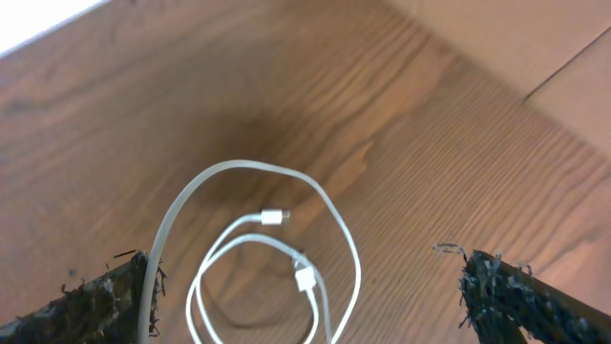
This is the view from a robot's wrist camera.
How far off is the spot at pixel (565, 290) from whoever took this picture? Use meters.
around 0.253 m
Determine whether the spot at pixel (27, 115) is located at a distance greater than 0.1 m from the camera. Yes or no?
yes
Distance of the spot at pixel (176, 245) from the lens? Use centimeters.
around 25.7 cm
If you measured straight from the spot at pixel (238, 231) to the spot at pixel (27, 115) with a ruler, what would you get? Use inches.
around 9.6 in
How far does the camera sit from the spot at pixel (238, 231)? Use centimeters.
around 26.2 cm
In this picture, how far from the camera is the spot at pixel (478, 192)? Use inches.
around 11.2 in
